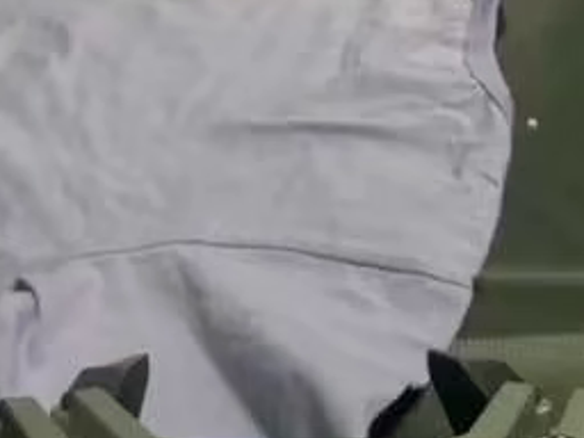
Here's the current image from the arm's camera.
From where the camera stands, is point [220, 83] or point [393, 242] closer?
point [393, 242]
What's the depth of point [475, 39] in this frame, in centimeters?
approximately 42.1 cm
Can you estimate how far point [220, 83] is from point [475, 39], in centimeters?
approximately 14.5 cm
Find the real distance, not the image one, between point [293, 242] and point [393, 242]. Give it in centimeters.
approximately 4.2 cm
How long would a straight line from point [347, 377] to point [528, 128] be, in centimeters?
approximately 17.4 cm
